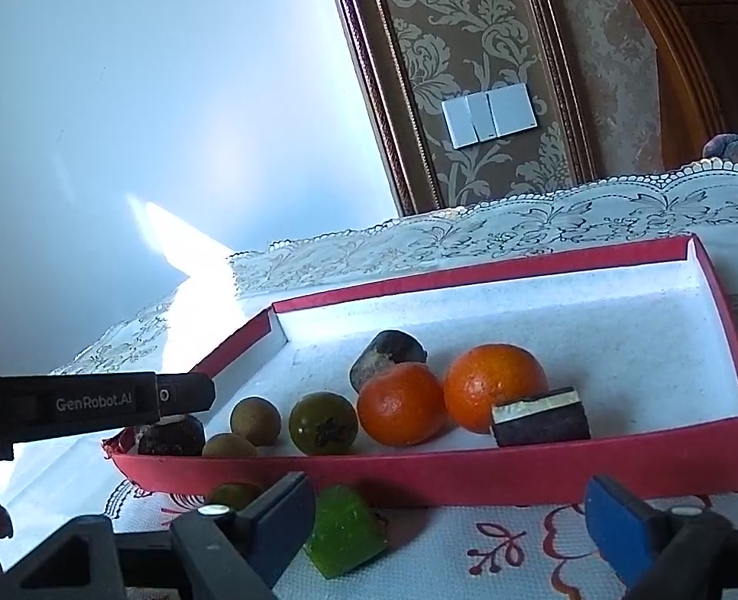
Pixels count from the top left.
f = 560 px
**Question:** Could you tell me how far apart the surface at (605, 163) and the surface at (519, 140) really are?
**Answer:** about 24.1 centimetres

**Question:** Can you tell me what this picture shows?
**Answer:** A gripper is in front of a shallow red-edged box holding orange fruits and other small items, on a table with a patterned white cloth.

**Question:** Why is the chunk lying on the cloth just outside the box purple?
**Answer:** It isn't purple; the chunk on the cloth outside the box is green.

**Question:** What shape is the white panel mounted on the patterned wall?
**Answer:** Rectangular

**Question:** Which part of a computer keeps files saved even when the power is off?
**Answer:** The storage drive

